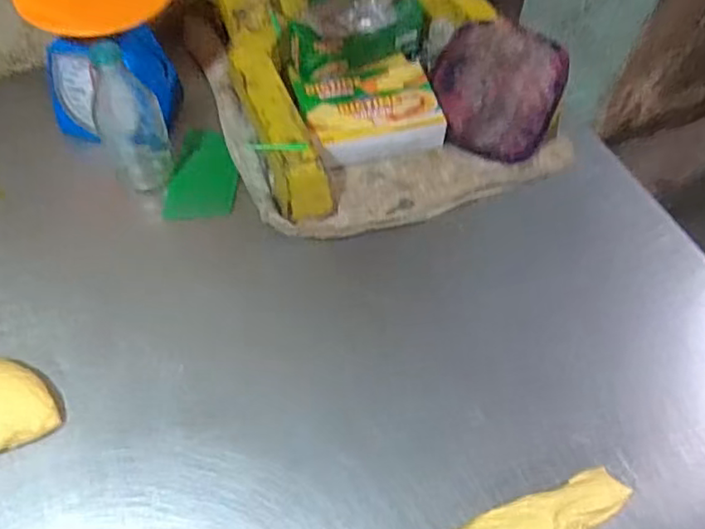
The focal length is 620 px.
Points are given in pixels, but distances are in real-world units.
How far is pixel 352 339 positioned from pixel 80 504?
0.28 meters

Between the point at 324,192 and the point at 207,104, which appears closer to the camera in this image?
the point at 324,192

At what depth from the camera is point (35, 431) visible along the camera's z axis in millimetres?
533

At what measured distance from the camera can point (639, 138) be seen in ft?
6.16

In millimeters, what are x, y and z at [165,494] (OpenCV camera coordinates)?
(-159, 196, 530)

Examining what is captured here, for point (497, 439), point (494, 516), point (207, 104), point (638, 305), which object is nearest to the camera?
point (494, 516)

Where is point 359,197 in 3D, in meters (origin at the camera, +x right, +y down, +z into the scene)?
(0.008, -0.075, 0.700)

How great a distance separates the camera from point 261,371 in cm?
58.6

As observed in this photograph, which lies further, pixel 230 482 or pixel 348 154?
pixel 348 154

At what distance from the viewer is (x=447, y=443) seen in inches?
22.17

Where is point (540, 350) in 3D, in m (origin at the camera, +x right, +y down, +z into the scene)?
(0.186, 0.085, 0.616)

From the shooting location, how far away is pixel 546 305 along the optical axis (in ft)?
2.11

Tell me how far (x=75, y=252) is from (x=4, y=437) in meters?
0.21

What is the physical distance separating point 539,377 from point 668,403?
0.12 meters

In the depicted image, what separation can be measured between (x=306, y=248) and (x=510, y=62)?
1.035 feet

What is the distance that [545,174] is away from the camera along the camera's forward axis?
725 millimetres

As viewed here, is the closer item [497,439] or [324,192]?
[497,439]

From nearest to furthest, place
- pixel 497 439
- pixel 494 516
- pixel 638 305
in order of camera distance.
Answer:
pixel 494 516 → pixel 497 439 → pixel 638 305

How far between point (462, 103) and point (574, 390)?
355mm

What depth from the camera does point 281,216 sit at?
658 millimetres

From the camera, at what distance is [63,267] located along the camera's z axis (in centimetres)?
65.7

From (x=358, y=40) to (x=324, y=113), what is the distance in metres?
0.10

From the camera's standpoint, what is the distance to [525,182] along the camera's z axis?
0.72 metres
